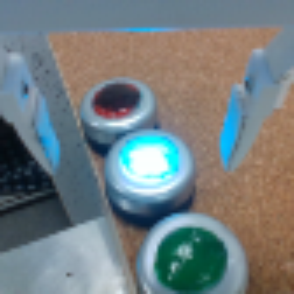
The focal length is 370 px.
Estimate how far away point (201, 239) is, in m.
0.220
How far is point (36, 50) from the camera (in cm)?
101.5
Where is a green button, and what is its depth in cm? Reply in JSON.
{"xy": [190, 260], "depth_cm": 21.1}
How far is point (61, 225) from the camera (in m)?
1.788
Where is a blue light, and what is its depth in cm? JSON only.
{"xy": [152, 159], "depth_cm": 25.9}
